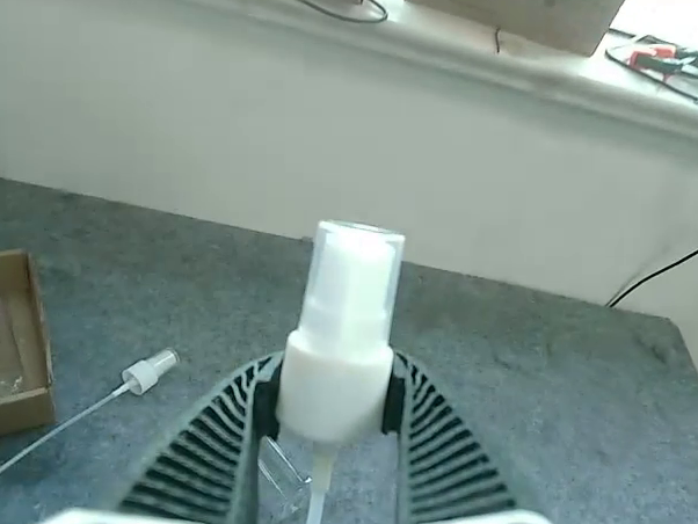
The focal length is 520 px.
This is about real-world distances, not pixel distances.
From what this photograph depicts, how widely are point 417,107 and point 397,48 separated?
0.075m

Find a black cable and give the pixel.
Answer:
(655,274)

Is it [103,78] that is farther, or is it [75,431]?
[103,78]

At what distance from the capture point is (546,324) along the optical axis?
0.589 metres

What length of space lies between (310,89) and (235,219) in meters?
0.174

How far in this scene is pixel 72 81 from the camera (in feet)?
1.629

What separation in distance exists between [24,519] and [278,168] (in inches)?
14.27

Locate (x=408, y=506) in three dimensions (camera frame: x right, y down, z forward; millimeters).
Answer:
(9, 38, 82)

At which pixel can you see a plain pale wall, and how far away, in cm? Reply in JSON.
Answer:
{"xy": [145, 126], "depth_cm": 52.2}

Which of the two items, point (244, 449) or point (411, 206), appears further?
point (411, 206)

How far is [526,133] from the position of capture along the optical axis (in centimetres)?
50.9

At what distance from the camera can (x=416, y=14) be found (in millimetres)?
442

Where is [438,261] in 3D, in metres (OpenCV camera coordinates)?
(0.106, -0.001, 0.614)

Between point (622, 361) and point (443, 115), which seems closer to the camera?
point (443, 115)

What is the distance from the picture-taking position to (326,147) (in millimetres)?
528

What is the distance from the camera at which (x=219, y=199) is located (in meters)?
0.571

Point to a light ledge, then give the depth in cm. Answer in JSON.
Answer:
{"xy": [515, 63], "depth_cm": 43.7}

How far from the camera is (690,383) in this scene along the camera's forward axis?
0.572 metres

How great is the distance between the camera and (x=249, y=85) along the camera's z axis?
49.1 centimetres

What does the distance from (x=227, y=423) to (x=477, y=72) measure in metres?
0.421
